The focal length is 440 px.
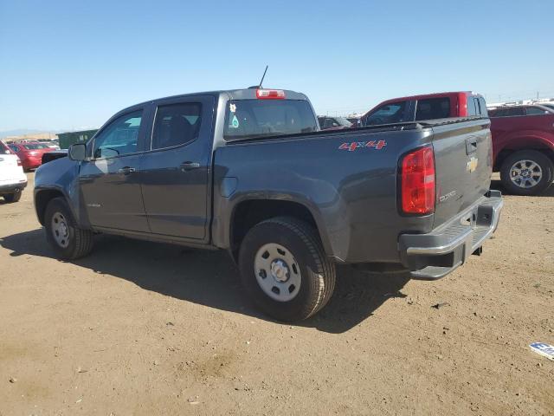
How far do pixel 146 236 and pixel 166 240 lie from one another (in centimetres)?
33

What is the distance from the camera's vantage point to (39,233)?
7410 millimetres

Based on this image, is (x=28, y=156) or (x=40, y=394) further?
(x=28, y=156)

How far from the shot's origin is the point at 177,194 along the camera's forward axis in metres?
4.20

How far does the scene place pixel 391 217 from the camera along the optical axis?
2.97 meters

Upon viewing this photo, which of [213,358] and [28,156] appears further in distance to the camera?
[28,156]

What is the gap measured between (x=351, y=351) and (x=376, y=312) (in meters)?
0.70

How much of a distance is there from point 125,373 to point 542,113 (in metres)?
8.34

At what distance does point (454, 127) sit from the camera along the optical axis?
3.28m

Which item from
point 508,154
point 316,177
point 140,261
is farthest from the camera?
point 508,154

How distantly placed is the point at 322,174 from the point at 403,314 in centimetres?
145

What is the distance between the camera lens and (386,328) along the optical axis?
3473mm

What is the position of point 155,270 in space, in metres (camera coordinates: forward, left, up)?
(5.17, 1.44, -0.74)

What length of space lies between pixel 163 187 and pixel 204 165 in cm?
61

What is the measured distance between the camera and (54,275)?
517 centimetres

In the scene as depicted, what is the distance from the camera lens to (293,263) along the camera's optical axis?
11.5 feet

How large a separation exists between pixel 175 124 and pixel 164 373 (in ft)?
7.84

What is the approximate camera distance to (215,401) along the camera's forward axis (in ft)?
8.83

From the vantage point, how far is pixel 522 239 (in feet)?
17.9

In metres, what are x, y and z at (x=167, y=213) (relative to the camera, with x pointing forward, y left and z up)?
(4.36, 1.09, -0.06)

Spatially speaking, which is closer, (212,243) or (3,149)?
(212,243)

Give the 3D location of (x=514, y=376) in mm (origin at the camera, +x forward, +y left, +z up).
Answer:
(2738, -1486, -1053)

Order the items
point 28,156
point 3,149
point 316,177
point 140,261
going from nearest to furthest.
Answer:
point 316,177
point 140,261
point 3,149
point 28,156
